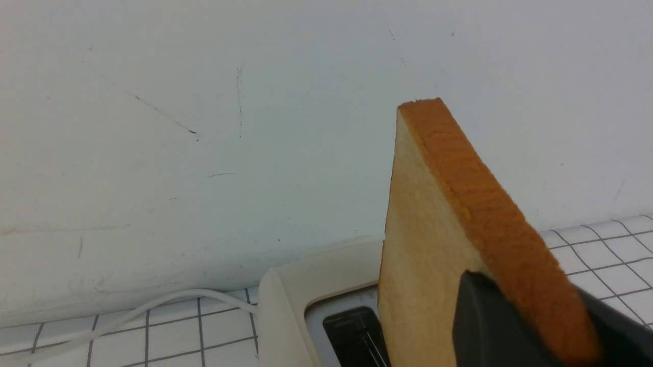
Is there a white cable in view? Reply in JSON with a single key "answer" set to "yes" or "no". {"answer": "yes"}
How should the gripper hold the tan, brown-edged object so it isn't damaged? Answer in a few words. Gently, without squeezing hard.
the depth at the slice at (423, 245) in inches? 6.1 inches
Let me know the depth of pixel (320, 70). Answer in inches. 14.9 inches
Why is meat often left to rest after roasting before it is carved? Resting helps the meat keep more of its juices when it is cut.
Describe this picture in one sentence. A dark gripper holds what looks like a slice of bread with a brown crust in front of a white appliance, with white tiles and a scuffed white surface behind.
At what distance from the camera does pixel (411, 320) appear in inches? 7.1 inches
